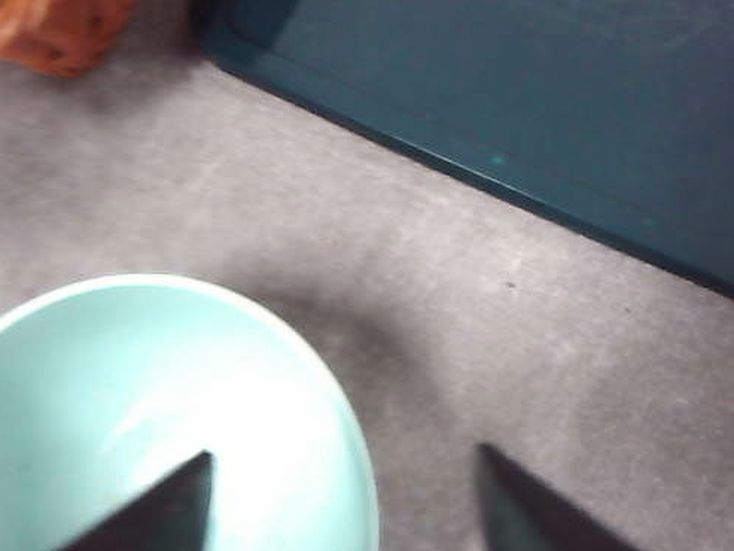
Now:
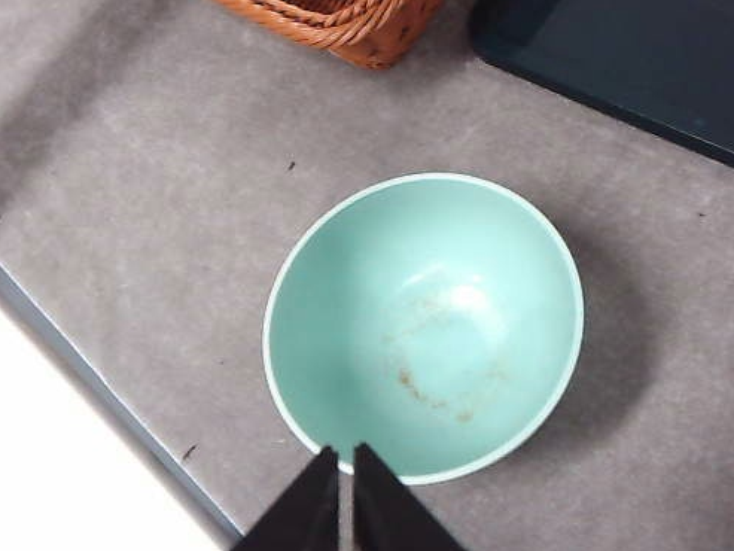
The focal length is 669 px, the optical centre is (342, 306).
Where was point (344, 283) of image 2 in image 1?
[28, 433]
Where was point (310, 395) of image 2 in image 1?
out of view
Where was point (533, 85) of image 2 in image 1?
[286, 104]
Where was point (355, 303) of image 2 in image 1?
[52, 455]
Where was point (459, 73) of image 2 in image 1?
[185, 84]
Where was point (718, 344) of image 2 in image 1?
[548, 467]
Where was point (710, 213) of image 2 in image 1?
[522, 282]
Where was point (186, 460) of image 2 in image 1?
out of view
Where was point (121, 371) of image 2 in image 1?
out of view
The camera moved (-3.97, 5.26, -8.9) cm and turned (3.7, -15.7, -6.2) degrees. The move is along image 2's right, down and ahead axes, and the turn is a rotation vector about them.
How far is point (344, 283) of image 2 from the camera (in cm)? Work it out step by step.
Same point in image 1: (28, 433)
Lens distortion: small
Without the rotation = (28, 433) rotated by (-3.7, 15.7, 6.2) degrees = (215, 443)
Shift in y = 443 - 283 = 160 px
Pixels from centre = 443 - 306 = 137 px
Depth = (focal length * move down - pixels from centre * move ahead) / shift = (669 * 5.26 - 137 * (-8.9)) / 160 = (3518.94 - (-1219.3)) / 160 = 4738.24 / 160 = 29.6 cm
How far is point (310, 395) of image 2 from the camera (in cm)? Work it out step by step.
Same point in image 1: out of view, so can't triangulate
Depth by eye ≈ 27.5 cm
